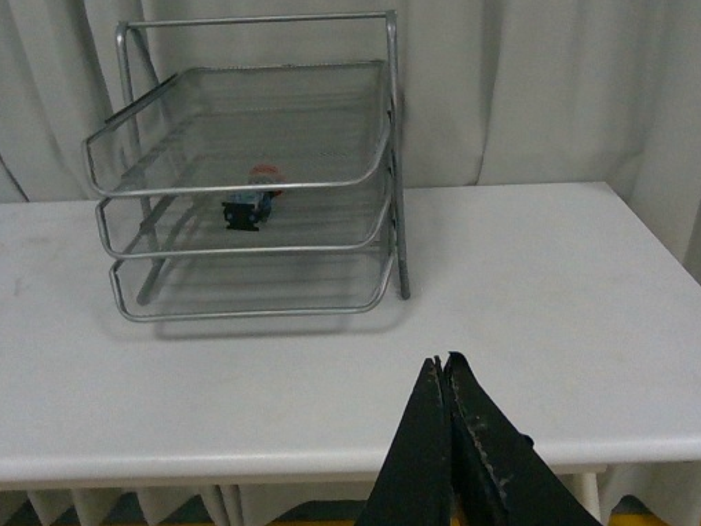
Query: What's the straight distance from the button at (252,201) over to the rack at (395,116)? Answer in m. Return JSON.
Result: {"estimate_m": 0.165}
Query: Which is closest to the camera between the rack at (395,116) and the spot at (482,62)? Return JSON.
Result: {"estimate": "rack at (395,116)"}
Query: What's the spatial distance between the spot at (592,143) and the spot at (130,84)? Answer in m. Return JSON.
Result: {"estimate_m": 0.585}
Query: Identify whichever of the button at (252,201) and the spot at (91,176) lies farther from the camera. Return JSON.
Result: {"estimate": "button at (252,201)"}
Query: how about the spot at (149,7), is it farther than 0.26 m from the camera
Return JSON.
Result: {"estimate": true}
